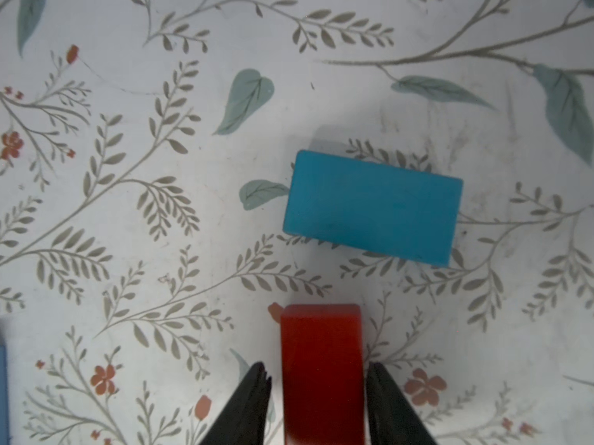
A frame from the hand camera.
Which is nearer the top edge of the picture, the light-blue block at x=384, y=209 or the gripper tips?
The light-blue block at x=384, y=209 is nearer the top of the picture than the gripper tips.
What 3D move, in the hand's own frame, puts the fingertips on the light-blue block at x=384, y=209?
Shift 0.9 in right, 2.1 in up and 0.9 in forward.
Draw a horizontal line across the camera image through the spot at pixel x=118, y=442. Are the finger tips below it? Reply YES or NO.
NO.
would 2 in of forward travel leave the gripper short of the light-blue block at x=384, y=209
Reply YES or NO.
NO
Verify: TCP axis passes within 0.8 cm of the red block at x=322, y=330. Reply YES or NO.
NO
